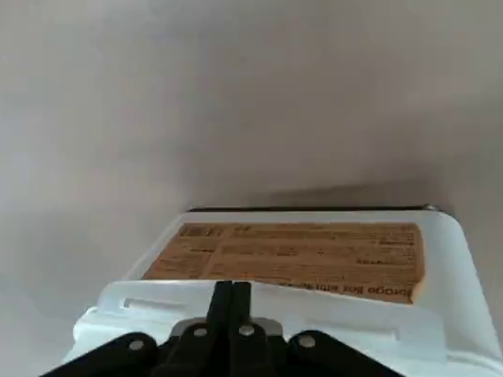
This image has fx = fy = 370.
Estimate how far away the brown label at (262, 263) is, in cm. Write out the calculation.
True size ≈ 15.1 cm
Endpoints: (153, 263), (423, 263)
Size in the image = 423 − 153 = 270 px
Depth = focal length × true size / size in the image = 370 × 15.1 / 270 = 20.7 cm
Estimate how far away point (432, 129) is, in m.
0.198
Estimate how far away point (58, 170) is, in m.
0.314
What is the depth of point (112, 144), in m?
0.278
